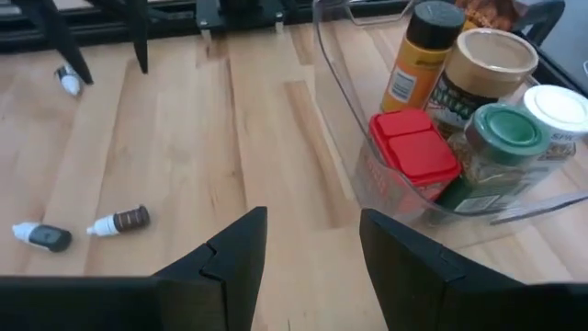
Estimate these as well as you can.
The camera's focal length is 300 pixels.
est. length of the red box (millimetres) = 67
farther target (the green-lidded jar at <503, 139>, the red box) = red box
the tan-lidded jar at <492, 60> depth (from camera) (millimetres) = 219
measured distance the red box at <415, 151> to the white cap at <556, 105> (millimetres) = 94
